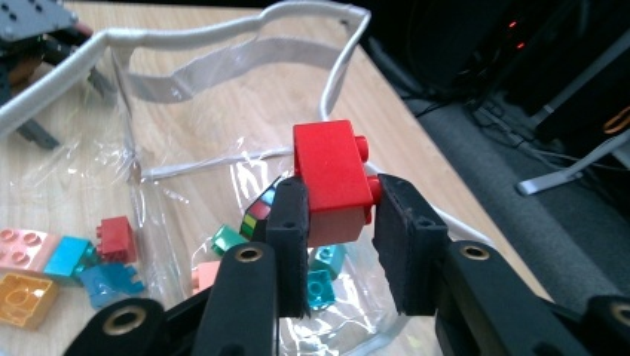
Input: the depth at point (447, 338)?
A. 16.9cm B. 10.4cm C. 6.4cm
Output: C
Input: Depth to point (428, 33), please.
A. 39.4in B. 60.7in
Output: B
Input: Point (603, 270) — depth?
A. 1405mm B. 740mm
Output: A
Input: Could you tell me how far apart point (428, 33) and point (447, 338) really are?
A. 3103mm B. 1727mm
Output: B
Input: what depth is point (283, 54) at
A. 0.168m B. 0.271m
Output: B
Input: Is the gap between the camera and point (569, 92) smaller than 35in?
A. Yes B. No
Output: B
